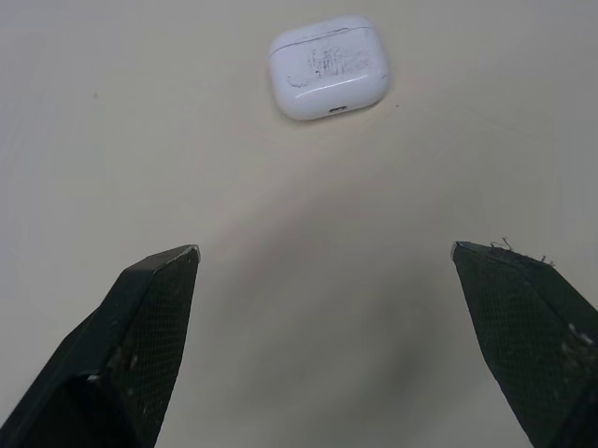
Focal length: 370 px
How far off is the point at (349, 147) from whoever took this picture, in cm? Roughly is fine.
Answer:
16 cm from the camera.
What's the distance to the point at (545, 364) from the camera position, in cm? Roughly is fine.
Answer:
Depth: 6 cm.
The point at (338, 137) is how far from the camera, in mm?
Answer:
Close to 162 mm.
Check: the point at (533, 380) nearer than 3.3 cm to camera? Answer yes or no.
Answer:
No
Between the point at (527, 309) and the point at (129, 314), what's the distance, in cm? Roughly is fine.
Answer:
It's about 7 cm.
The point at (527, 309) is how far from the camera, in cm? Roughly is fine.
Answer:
7 cm from the camera.
